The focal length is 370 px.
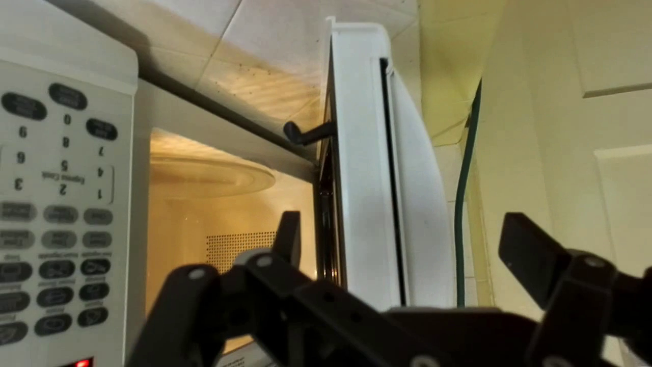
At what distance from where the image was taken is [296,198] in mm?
558

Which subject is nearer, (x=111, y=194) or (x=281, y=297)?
(x=281, y=297)

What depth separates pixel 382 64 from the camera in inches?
7.87

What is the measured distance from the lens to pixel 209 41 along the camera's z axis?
0.26 meters

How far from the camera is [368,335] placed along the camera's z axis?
0.254 feet

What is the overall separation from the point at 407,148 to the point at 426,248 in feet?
0.17

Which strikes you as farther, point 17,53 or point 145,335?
point 17,53

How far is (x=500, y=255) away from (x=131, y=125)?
0.20 m

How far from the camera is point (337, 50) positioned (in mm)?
203

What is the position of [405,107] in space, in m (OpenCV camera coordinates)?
(0.040, -0.041, 0.196)

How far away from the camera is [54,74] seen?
0.18 meters

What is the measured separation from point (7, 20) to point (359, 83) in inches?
6.30

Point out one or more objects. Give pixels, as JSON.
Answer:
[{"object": "black latch hook", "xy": [311, 134]}]

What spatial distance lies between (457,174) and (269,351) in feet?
1.62

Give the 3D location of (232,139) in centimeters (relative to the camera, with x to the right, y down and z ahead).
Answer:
(-9.3, -4.3, 35.8)

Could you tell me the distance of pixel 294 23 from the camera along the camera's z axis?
0.795 ft

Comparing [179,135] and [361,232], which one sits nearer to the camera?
[361,232]

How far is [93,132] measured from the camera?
19.3cm
